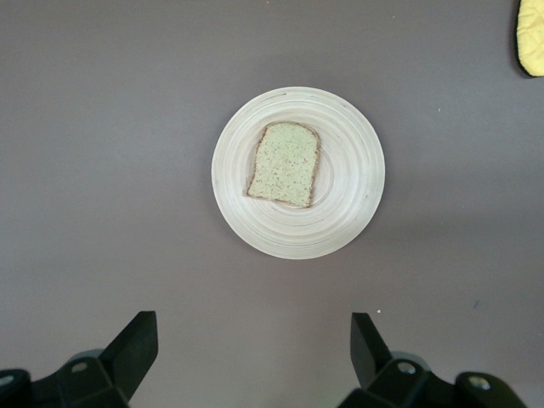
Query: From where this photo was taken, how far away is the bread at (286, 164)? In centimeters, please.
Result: 58.6 centimeters
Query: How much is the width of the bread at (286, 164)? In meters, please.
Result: 0.114 meters
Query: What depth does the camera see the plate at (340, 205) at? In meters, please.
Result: 0.603 meters
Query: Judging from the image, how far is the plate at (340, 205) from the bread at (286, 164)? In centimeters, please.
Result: 12.3 centimeters
